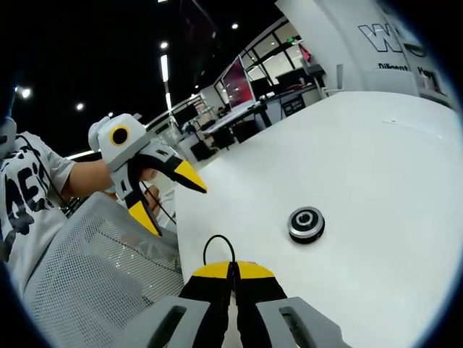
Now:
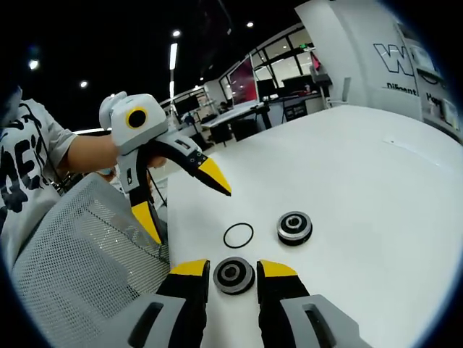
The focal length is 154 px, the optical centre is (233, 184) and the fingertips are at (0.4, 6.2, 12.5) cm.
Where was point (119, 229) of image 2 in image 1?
[130, 246]
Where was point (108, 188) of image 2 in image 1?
[115, 207]
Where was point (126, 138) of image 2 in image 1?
[114, 155]
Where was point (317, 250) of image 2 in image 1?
[332, 245]
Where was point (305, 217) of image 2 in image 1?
[316, 211]
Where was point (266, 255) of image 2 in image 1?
[278, 256]
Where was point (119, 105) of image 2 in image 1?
[104, 128]
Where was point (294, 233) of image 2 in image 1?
[305, 230]
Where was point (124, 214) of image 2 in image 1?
[134, 229]
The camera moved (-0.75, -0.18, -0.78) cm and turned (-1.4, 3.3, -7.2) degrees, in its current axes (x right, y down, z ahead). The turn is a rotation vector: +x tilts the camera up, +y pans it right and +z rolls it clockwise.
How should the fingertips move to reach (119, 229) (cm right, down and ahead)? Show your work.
Same point in image 1: (130, 246)
Lens distortion: too large to triangulate
Estimated depth ≈ 18.8 cm
Right of the camera ≈ -18.2 cm
Down from the camera ≈ 7.1 cm
From the fingertips = (right, down, depth) - fingertips = (-18.2, 7.1, 18.8) - (0.4, 6.2, 12.5) = (-18.6, 0.9, 6.3) cm
Would closing now pinch that exact spot? no
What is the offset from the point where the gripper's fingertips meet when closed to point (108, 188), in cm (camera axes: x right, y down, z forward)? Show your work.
Same point in image 1: (115, 207)
Lens distortion: too large to triangulate
Estimated depth ≈ 20.7 cm
Right of the camera ≈ -22.3 cm
Down from the camera ≈ 0.7 cm
From the fingertips = (right, down, depth) - fingertips = (-22.3, 0.7, 20.7) - (0.4, 6.2, 12.5) = (-22.7, -5.5, 8.2) cm
Would closing now pinch that exact spot? no
